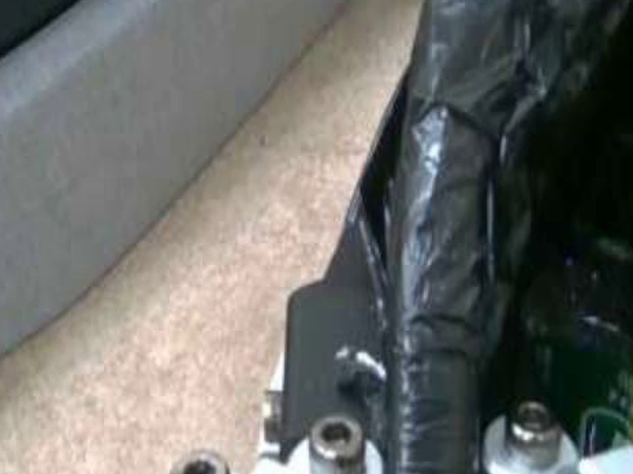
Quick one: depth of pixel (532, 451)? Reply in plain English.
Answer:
Measured from the camera, pixel (532, 451) is 9.5 centimeters away.
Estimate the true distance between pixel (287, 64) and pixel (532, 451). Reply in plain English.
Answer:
Pixel (287, 64) and pixel (532, 451) sit about 68.3 centimeters from each other.
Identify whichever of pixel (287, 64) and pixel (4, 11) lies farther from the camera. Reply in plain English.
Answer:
Given pixel (287, 64) and pixel (4, 11), the farther one from the lens is pixel (287, 64).
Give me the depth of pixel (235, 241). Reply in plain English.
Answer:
The scene depth at pixel (235, 241) is 62.6 centimeters.
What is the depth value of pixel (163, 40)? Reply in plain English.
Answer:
Pixel (163, 40) sits 58.2 centimeters from the camera.
